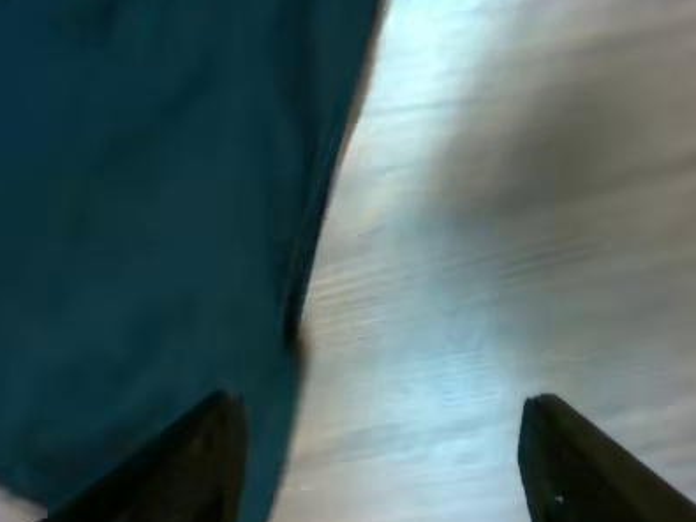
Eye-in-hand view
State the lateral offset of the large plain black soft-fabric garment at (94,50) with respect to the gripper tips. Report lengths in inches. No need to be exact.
Around 4 inches to the left.
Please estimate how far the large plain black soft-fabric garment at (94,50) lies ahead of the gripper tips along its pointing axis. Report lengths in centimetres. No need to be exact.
15 centimetres in the pointing direction.
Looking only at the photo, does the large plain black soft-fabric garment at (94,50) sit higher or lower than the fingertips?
The large plain black soft-fabric garment at (94,50) is higher in the photo.
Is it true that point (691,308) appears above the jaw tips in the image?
Yes.
